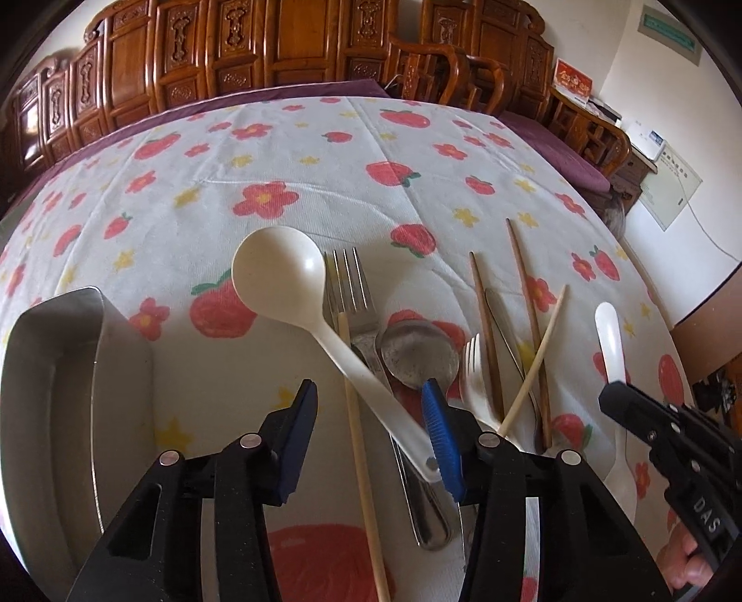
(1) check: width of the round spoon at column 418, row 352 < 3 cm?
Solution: No
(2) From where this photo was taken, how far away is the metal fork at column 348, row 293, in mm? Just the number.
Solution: 177
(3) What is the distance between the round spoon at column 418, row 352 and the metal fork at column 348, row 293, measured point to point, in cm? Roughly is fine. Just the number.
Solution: 6
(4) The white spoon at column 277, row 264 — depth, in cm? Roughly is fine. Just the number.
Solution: 16
